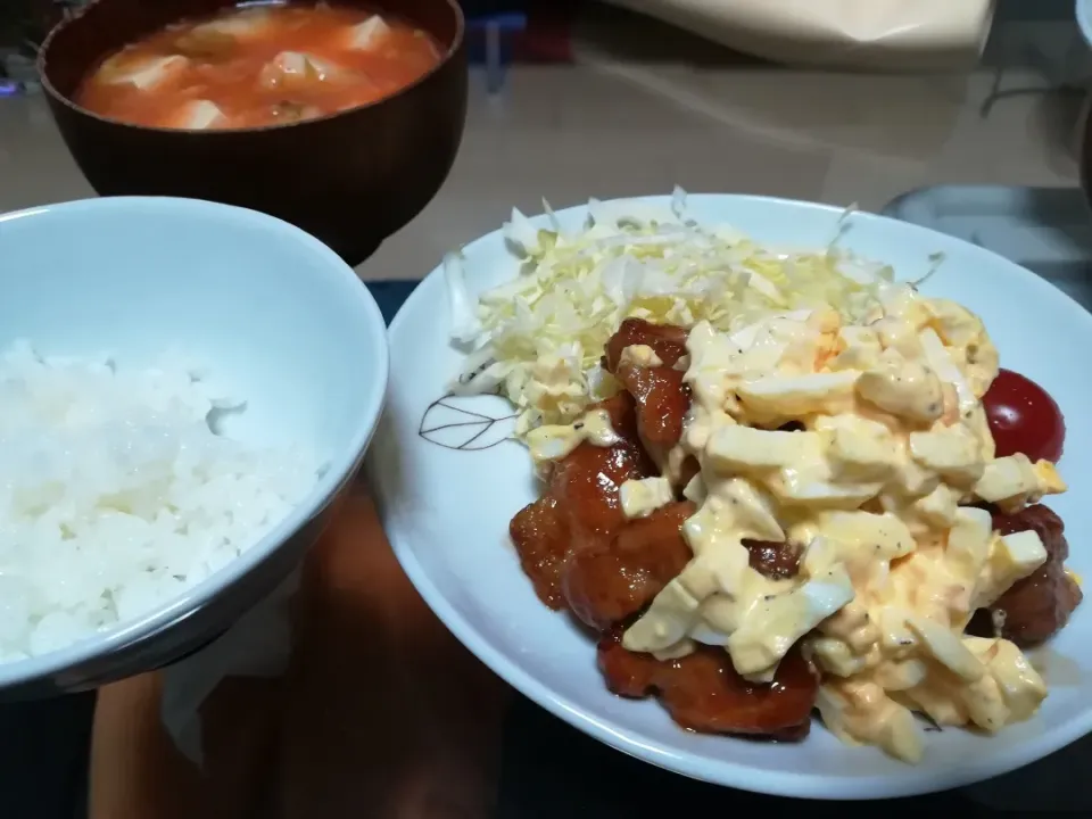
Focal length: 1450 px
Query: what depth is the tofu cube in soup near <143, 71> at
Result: 430 millimeters
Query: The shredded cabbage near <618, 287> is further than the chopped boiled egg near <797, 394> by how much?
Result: 100 millimeters
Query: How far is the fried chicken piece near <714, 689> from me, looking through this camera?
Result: 346 millimeters
